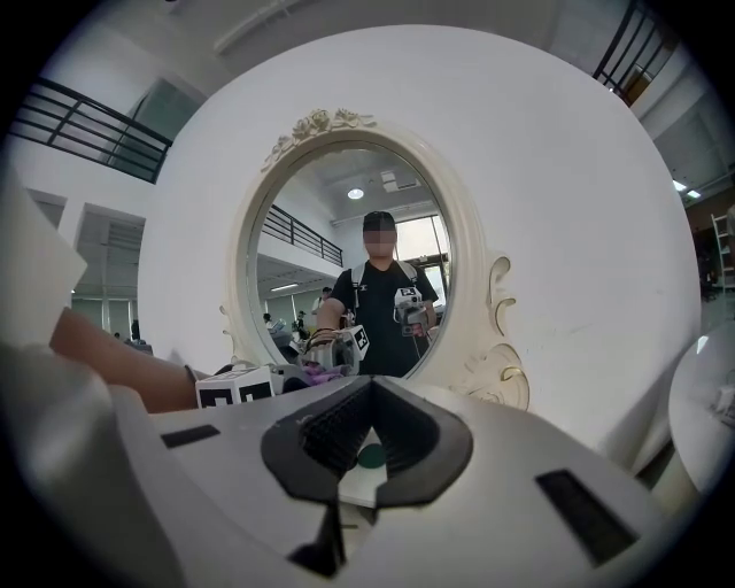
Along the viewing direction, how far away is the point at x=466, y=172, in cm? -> About 23.4 cm from the camera.
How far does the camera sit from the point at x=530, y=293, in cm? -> Roughly 21.1 cm.
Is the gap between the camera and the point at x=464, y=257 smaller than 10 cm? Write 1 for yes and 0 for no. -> 0
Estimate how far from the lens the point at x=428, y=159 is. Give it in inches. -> The camera is 9.7 in from the point at x=428, y=159.
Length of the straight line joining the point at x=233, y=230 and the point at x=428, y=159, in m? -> About 0.451 m.
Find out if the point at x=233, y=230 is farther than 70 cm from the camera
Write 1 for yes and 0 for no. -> 0
